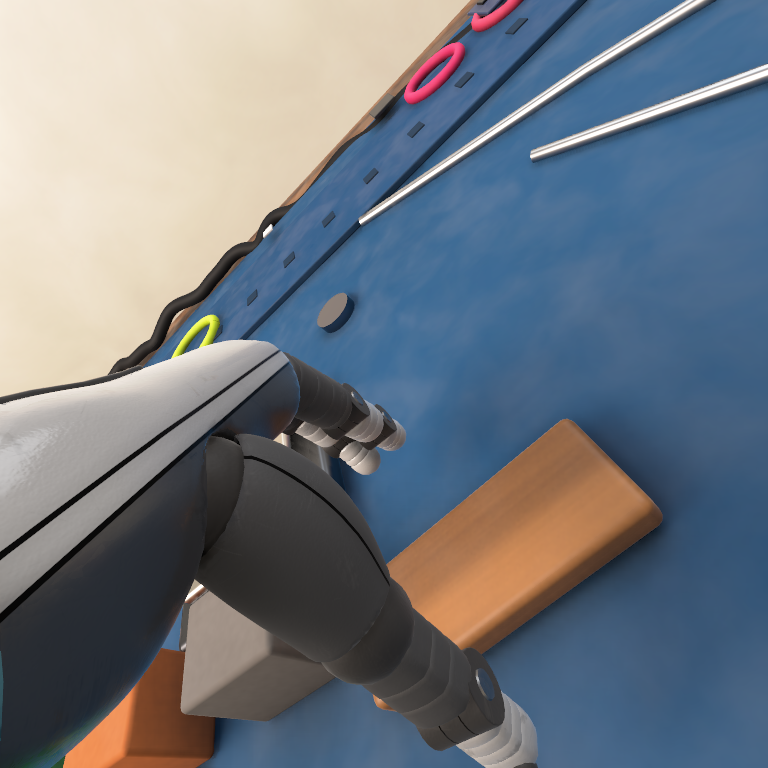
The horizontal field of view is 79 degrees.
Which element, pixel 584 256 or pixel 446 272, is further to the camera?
pixel 446 272

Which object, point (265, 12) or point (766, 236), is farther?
point (265, 12)

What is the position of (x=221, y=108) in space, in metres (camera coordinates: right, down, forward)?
(-0.405, -0.687, 1.159)

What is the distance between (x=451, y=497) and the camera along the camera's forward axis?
228mm

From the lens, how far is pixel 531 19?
1.438ft

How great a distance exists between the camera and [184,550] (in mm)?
69

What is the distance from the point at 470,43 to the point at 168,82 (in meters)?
0.913

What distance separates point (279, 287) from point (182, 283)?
1.031 m

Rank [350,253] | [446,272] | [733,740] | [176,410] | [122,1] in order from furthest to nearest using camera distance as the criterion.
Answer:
[122,1] → [350,253] → [446,272] → [733,740] → [176,410]

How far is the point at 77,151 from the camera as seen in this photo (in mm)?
1144

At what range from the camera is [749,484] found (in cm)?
15.3

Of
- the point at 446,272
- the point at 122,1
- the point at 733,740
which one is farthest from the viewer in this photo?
the point at 122,1

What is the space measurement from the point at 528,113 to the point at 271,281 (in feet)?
1.038

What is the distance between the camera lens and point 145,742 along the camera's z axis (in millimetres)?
222

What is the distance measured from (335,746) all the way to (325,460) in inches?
5.45

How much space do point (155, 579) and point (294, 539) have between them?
24 millimetres

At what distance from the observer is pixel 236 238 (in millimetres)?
1357

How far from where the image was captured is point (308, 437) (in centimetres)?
19.8

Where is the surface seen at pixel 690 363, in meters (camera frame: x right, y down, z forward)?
(0.122, -0.008, 0.185)

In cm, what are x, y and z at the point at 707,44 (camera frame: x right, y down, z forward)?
(19.0, -20.0, 27.4)

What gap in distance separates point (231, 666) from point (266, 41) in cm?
131.5

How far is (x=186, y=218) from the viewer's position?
1.293 meters

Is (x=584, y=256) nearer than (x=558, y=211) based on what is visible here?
Yes
